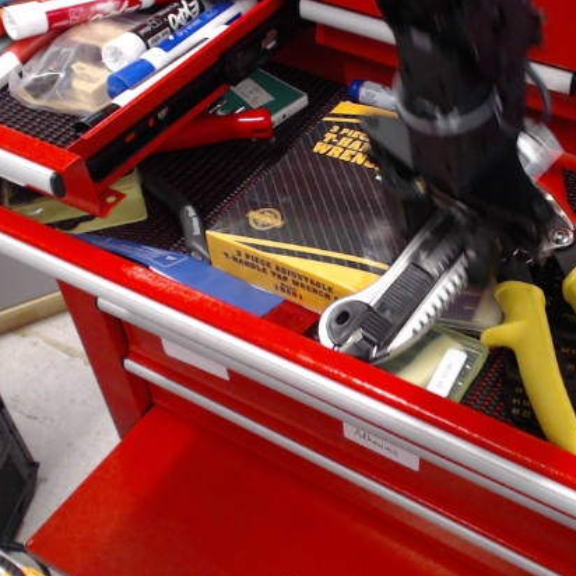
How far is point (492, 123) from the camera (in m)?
0.338
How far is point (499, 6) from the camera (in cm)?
27.6
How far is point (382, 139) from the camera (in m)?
0.372
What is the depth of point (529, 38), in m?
0.305
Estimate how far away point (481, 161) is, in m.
0.348
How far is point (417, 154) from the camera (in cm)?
35.1
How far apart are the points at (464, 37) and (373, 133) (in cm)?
9.4
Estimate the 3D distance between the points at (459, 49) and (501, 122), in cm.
6.2
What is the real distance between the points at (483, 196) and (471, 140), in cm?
2.9
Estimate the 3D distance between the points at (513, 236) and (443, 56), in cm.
9.8
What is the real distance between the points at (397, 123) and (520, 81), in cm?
6.3
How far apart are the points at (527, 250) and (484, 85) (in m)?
0.083
